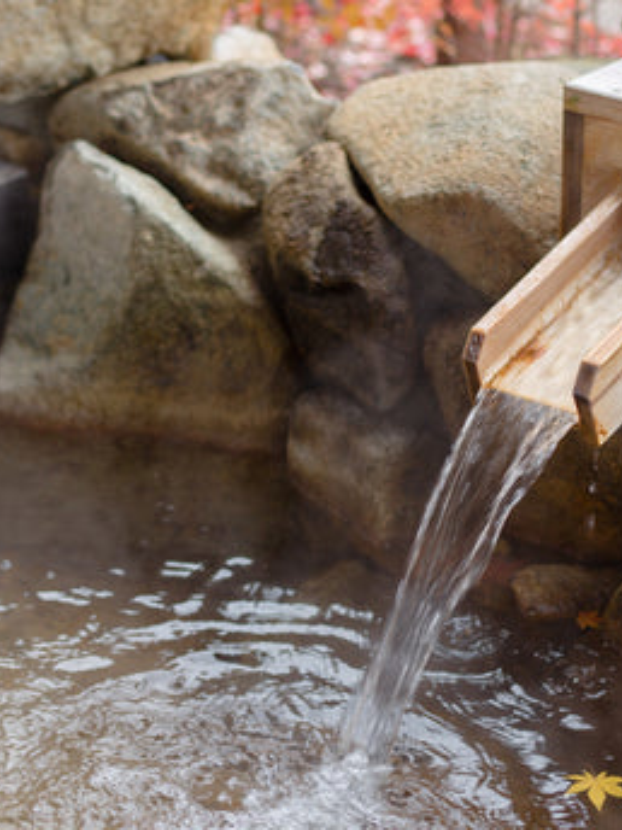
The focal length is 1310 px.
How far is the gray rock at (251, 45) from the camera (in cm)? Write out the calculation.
Opposite edges: (209, 56), (283, 56)
True size ≈ 33.4 cm
Apparent size = 283 - 209 = 74 px
Distance = focal length * true size / apparent size = 1310 * 33.4 / 74 = 591.3 cm
